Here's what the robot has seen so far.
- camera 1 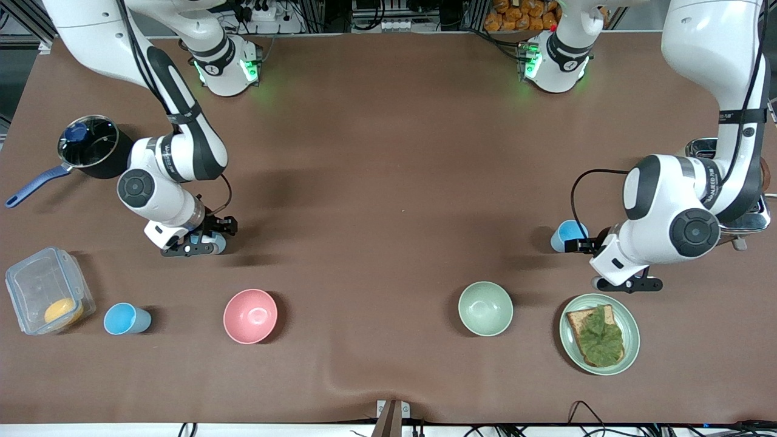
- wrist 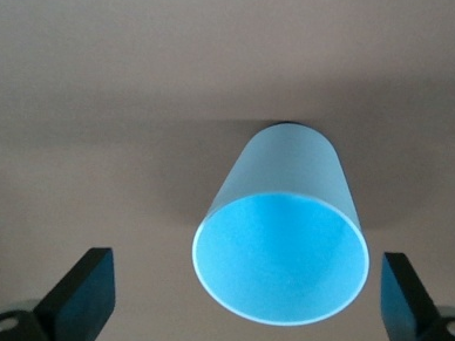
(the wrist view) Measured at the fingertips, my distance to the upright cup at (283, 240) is 94 mm.
